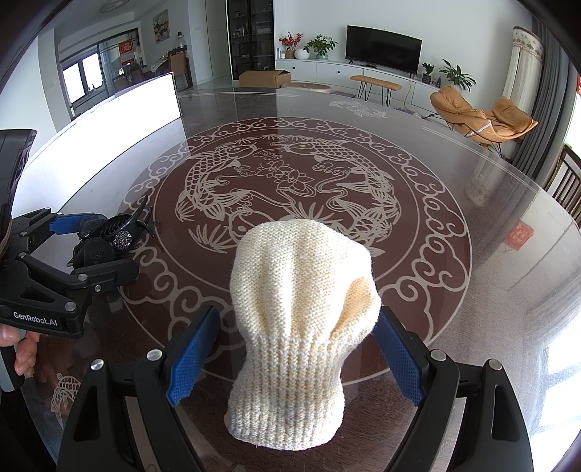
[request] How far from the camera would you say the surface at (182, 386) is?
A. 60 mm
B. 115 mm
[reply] A.
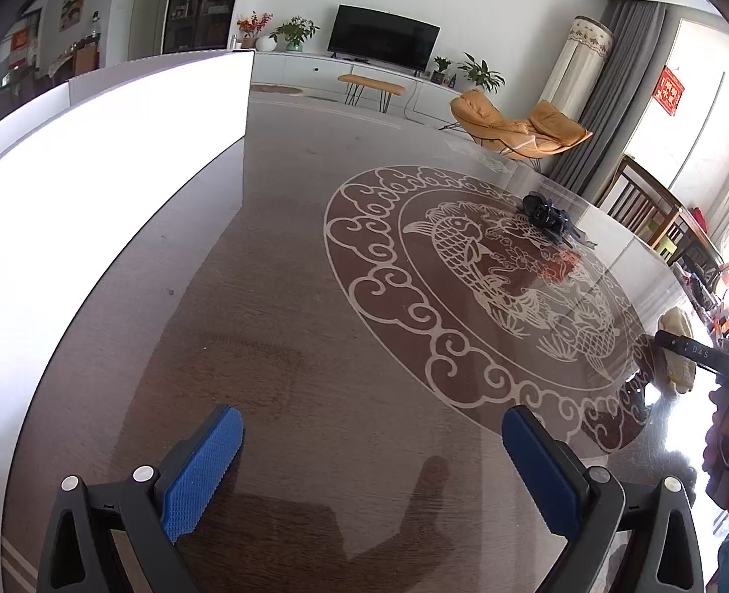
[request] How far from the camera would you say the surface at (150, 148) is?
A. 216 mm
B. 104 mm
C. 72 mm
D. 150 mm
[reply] D.
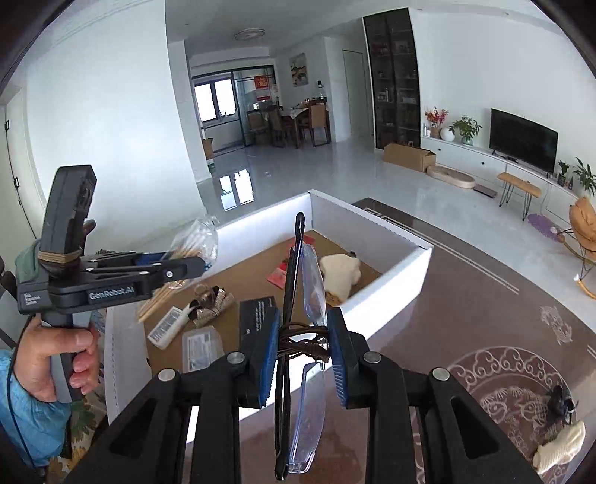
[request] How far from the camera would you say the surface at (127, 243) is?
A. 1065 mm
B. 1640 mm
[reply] B.
